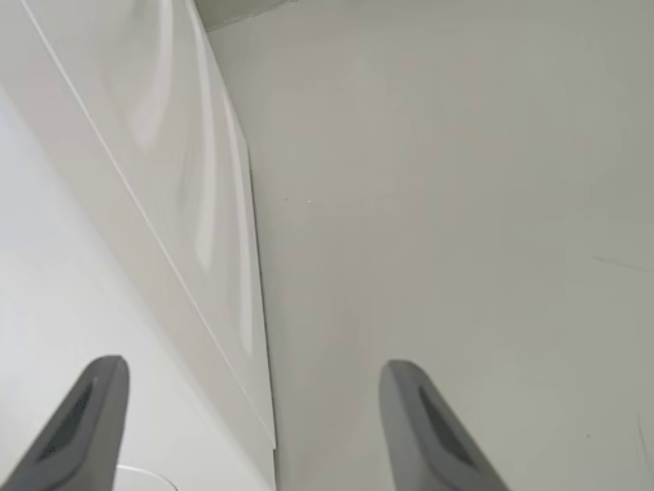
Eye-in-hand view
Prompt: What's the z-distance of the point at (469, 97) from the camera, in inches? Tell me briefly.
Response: Seen from the camera, the point at (469, 97) lies at a depth of 27.1 inches.

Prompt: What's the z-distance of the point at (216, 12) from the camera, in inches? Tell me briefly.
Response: Seen from the camera, the point at (216, 12) lies at a depth of 35.0 inches.

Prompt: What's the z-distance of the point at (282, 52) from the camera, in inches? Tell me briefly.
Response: Seen from the camera, the point at (282, 52) lies at a depth of 32.7 inches.

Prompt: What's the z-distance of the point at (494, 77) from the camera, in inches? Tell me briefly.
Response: Seen from the camera, the point at (494, 77) lies at a depth of 27.6 inches.

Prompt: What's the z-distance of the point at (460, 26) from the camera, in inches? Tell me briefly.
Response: Seen from the camera, the point at (460, 26) lies at a depth of 30.8 inches.

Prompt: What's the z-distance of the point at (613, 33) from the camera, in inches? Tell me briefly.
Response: Seen from the camera, the point at (613, 33) lies at a depth of 27.8 inches.

